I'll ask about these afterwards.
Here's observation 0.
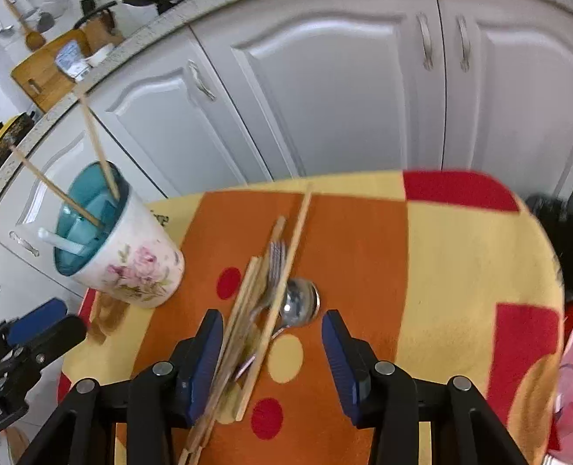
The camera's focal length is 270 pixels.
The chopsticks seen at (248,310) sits twenty-four centimetres from the camera.
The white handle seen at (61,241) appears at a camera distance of twenty-one centimetres.
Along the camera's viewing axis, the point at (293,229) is twenty-eight centimetres out.
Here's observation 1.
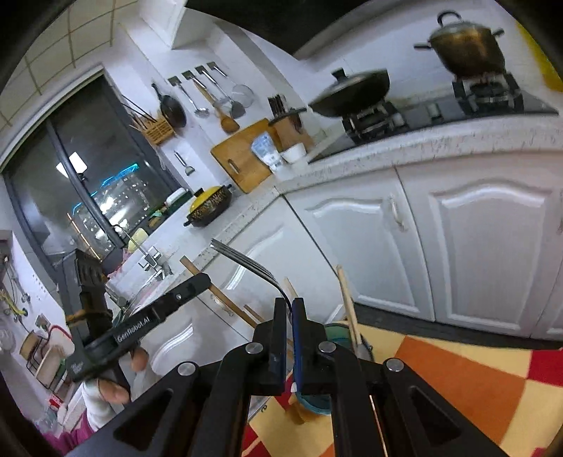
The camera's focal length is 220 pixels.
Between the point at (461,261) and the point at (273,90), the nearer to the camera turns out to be the point at (461,261).
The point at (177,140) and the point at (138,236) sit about fifty-eight centimetres from each other.
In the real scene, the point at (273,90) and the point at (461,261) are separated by one hundred eleven centimetres, point to point.
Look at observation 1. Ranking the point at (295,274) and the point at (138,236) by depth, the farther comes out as the point at (138,236).
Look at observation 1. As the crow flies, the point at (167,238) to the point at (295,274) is seventy-three centimetres.
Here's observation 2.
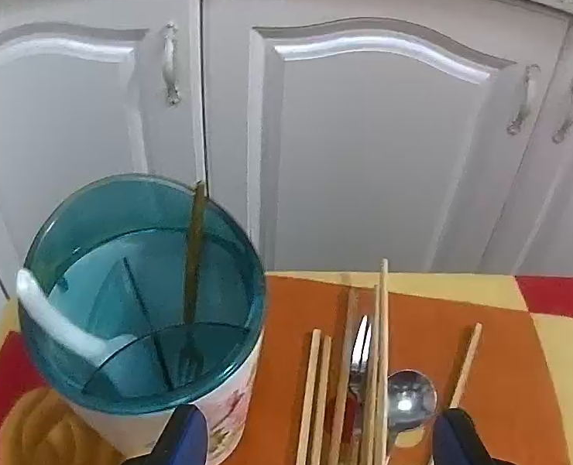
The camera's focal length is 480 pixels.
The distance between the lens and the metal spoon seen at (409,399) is twenty-nine centimetres.
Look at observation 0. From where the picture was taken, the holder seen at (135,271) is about twenty-two centimetres away.
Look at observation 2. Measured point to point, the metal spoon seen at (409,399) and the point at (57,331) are twenty-two centimetres apart.
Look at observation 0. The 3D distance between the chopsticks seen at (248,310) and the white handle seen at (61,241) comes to twenty-two centimetres.
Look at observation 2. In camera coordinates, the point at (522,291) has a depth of thirty-nine centimetres.
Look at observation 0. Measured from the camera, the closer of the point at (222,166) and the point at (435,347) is the point at (435,347).
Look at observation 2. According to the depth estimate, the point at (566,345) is thirty-five centimetres from the camera.
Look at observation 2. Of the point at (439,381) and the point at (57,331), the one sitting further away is the point at (439,381).
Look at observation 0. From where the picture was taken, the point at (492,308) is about seventeen centimetres away.
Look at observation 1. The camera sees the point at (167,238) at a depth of one hundred six centimetres.
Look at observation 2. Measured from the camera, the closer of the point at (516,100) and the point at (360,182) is the point at (516,100).
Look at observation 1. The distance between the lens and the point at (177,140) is one hundred three centimetres.
